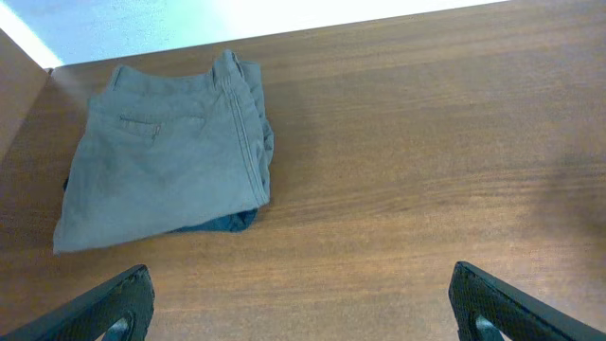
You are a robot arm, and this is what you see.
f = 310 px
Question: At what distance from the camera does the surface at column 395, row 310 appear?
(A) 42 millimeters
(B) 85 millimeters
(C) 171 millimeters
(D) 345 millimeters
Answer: D

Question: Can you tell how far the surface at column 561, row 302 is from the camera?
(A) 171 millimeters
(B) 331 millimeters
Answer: B

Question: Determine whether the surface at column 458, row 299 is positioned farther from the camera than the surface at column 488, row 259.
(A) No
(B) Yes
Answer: A

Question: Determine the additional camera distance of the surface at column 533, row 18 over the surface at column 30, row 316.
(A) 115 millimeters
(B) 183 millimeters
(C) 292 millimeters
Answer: B

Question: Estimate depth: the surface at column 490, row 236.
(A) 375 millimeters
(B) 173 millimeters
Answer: A

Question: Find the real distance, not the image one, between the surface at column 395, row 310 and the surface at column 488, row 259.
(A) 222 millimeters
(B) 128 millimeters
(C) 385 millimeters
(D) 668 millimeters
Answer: B

